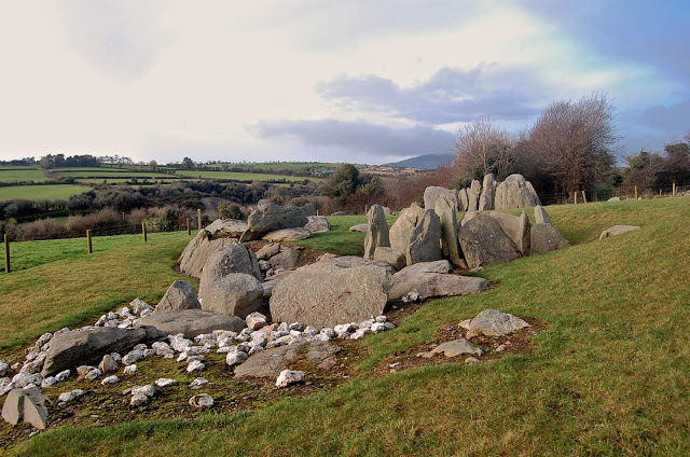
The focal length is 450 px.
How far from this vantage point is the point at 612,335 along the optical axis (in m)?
8.18

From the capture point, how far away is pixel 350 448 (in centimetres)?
552

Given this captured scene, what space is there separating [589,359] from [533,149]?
160 ft

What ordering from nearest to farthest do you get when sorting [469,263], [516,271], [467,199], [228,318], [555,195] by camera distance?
1. [228,318]
2. [516,271]
3. [469,263]
4. [467,199]
5. [555,195]

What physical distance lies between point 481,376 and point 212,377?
16.1 ft

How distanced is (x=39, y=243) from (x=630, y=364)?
3656 centimetres

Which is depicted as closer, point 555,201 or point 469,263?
point 469,263

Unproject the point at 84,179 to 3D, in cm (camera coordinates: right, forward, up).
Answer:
(-4224, 7362, 796)

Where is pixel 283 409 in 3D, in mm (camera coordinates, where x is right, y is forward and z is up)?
(-912, 6676, -2656)

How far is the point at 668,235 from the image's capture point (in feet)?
44.9

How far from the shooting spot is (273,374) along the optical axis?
333 inches

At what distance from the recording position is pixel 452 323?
10.1 metres

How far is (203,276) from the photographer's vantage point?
55.7 feet

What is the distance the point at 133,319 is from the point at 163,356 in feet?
15.0

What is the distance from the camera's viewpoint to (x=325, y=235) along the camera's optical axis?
2577cm

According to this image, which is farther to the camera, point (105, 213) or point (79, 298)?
point (105, 213)

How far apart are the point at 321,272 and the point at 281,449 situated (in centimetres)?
747

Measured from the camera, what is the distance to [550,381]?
6.60m

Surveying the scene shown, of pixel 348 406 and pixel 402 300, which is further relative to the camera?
pixel 402 300

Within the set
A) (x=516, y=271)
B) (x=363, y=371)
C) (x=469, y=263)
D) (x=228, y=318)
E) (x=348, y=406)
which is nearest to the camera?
(x=348, y=406)

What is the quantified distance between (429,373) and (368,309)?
4589 mm

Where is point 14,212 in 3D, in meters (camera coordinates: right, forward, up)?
(-37.56, 51.59, 1.78)

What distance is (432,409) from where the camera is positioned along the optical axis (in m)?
6.21
